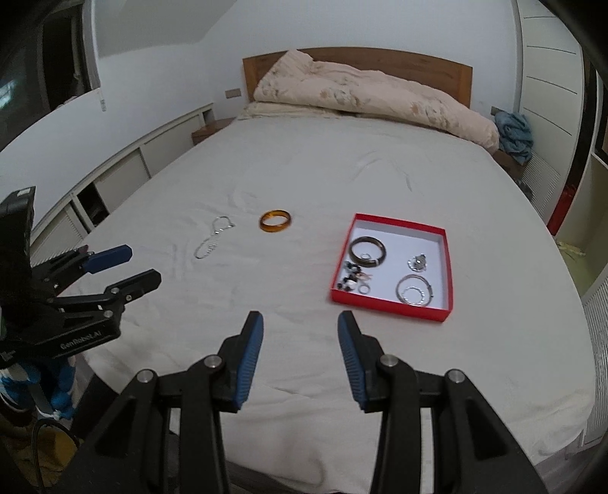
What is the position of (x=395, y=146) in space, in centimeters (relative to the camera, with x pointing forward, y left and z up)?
(85.9, -40.6, 46.7)

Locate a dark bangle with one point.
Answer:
(368, 247)

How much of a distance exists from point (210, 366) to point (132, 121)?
1.80m

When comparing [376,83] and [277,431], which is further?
[376,83]

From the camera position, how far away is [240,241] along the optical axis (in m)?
0.51

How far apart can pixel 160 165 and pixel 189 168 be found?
92.9 cm

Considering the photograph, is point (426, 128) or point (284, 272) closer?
point (284, 272)

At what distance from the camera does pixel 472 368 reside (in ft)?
0.84

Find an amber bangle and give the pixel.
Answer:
[276,220]

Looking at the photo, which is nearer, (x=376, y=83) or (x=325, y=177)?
(x=325, y=177)

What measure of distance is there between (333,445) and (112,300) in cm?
28.6

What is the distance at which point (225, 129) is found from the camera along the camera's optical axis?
1327mm

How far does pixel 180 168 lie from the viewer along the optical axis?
91.1cm

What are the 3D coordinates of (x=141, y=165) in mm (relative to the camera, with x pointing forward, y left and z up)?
(1330, 1173, 669)

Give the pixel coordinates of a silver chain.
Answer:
(213, 239)

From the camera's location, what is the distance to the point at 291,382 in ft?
0.95

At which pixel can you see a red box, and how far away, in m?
(446, 272), 0.372 m

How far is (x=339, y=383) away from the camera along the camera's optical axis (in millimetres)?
284

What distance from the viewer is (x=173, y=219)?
1.987 ft

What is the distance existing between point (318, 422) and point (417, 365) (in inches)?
6.36

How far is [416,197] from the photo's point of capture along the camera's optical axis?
57.5cm
